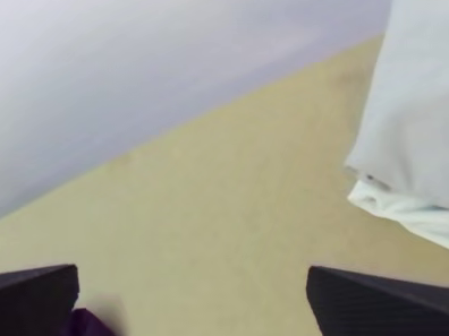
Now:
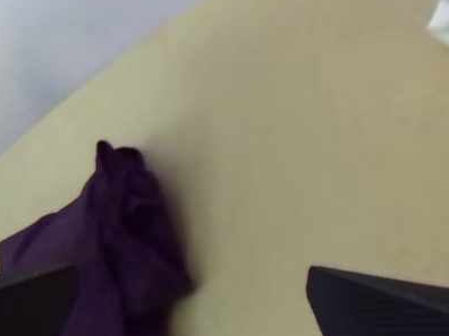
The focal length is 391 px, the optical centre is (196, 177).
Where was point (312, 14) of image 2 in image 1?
[256, 167]
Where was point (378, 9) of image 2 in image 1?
[311, 169]
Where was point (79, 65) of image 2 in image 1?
[47, 163]
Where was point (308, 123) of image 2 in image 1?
[244, 266]
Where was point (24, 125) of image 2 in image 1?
out of view
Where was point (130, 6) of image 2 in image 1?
[99, 119]
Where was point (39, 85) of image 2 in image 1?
[7, 176]
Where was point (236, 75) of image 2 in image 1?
[188, 214]
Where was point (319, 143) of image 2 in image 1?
[251, 284]
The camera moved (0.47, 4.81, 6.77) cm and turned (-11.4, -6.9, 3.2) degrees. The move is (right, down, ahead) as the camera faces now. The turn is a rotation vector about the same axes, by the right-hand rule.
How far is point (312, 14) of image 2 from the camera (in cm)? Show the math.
In image 1: (256, 167)
Lens distortion: too large to triangulate
Depth ~ 29.7 cm
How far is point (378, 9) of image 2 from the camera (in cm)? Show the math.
In image 1: (311, 169)
Lens distortion: too large to triangulate
Depth ~ 25.5 cm
